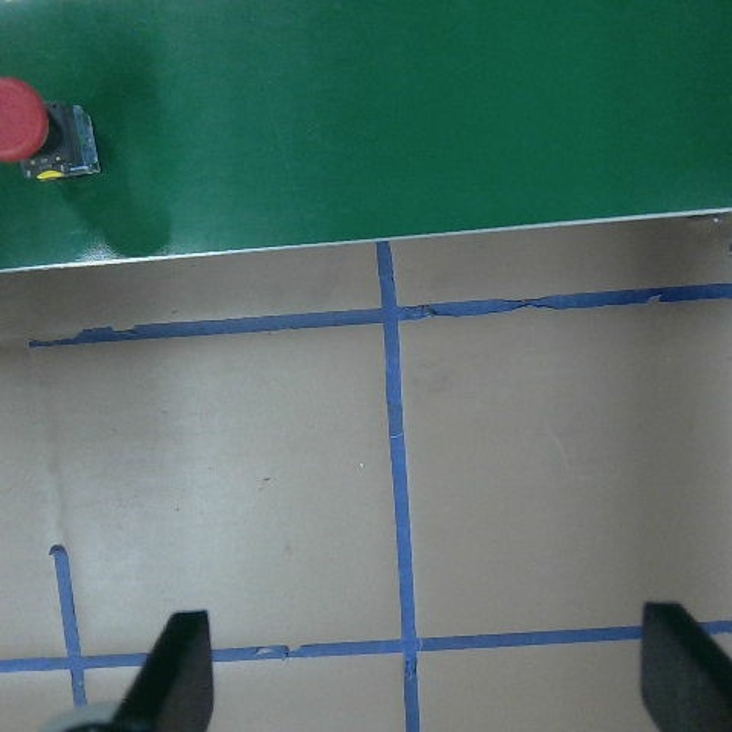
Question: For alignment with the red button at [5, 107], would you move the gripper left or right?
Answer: left

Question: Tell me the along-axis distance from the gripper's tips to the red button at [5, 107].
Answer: 8 inches

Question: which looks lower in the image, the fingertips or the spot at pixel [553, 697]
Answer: the spot at pixel [553, 697]

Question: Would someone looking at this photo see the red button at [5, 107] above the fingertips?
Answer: yes

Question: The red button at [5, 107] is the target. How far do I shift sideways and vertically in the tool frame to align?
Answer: left by 7 inches and up by 6 inches

